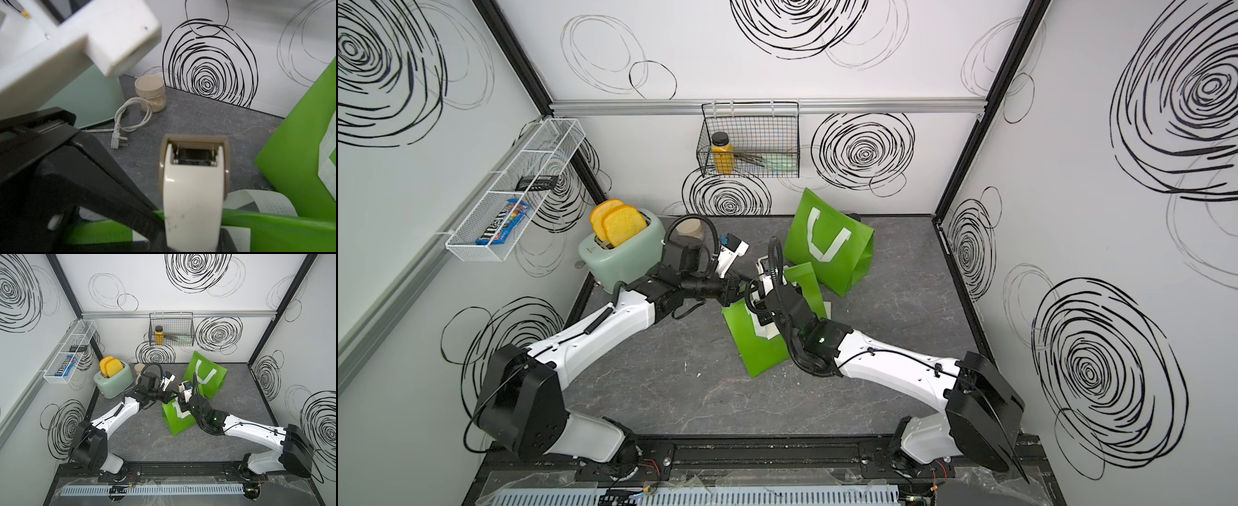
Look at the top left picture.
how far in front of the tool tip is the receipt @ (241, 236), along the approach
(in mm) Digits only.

11

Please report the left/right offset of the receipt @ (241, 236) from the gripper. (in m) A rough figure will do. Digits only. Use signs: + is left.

-0.03

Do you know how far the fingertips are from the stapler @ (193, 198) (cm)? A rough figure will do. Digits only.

4

